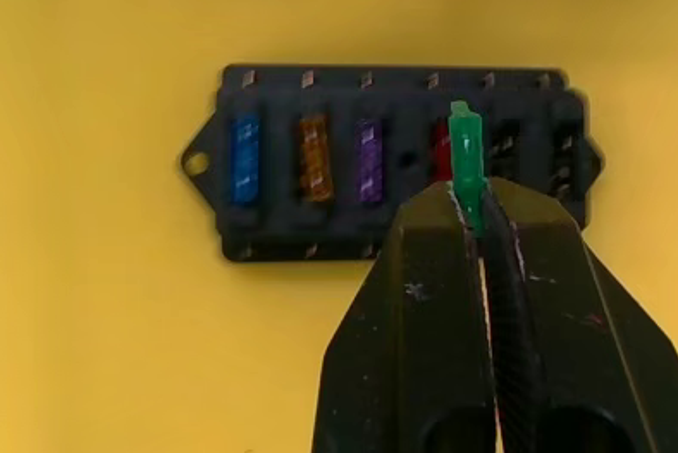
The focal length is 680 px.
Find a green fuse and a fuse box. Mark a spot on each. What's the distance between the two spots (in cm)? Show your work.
Green fuse: pixel (465, 152), depth ≈ 9.3 cm
Fuse box: pixel (388, 166), depth ≈ 16.5 cm
Difference in the image plane ≈ 1.4 cm
Depth difference = 16.5 − 9.3 = 7.2 cm
Distance = √(difference in the image plane² + depth difference²) = √(1.4² + 7.2²) = 7.3 cm
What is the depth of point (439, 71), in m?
0.174
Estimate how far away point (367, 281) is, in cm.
7.3
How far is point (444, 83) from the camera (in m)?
0.173
